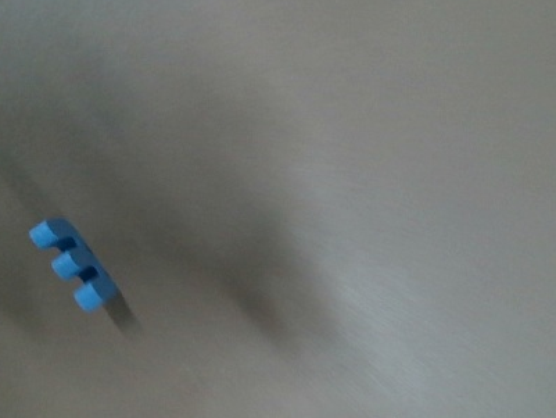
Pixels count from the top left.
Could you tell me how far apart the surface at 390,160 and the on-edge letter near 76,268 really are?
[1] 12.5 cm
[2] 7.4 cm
1
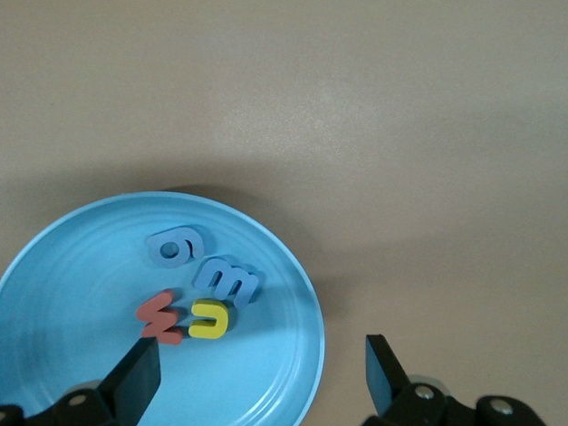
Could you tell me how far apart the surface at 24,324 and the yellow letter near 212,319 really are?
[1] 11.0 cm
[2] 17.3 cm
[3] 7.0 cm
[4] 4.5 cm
1
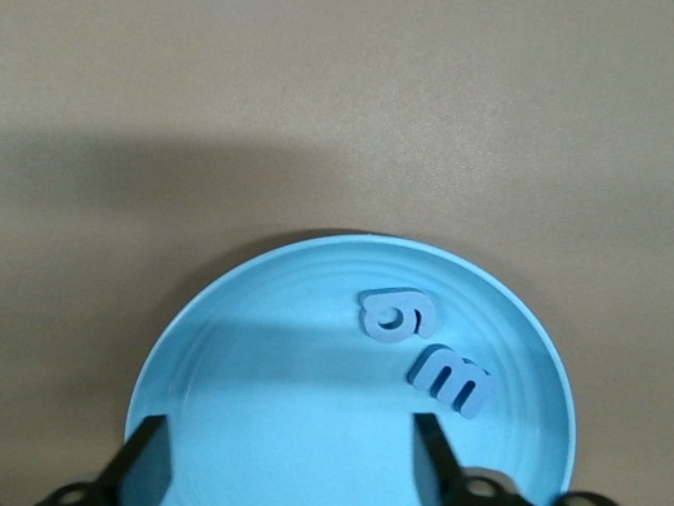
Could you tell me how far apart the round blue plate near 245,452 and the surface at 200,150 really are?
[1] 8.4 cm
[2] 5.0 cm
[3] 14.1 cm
3
